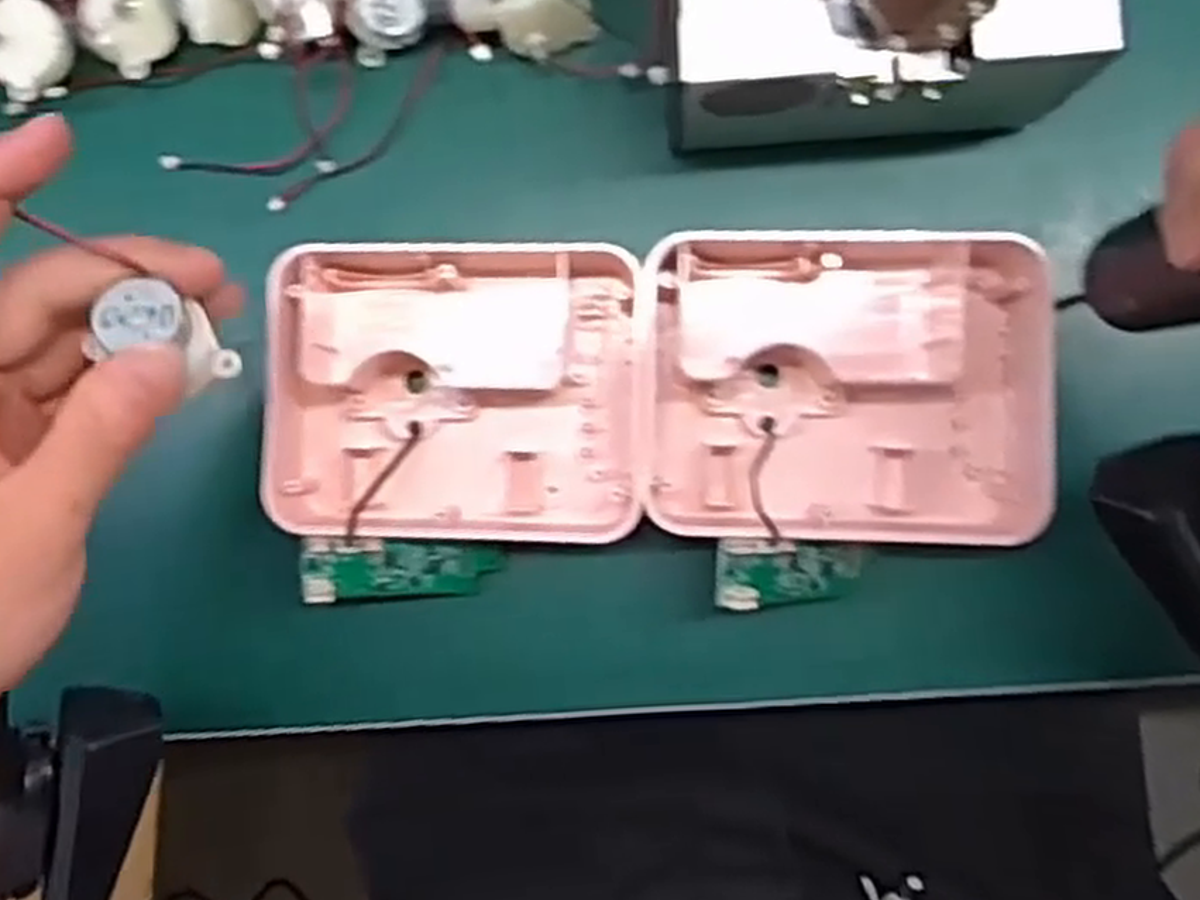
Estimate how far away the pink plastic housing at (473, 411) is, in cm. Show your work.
Edges: (264, 394), (638, 394)
Actual span ≈ 13.2 cm
Span in the image = 638 - 264 = 374 px
Focal length ≈ 1110 px
Depth = focal length · actual span / span in the image = 1110 · 13.2 / 374 = 39.2 cm
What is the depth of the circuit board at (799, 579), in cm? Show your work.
Edges: (714, 572), (859, 576)
Actual span ≈ 4.8 cm
Span in the image = √((859 - 714)² + (576 - 572)²) = 145 px
Depth = focal length · actual span / span in the image = 1110 · 4.8 / 145 = 36.7 cm
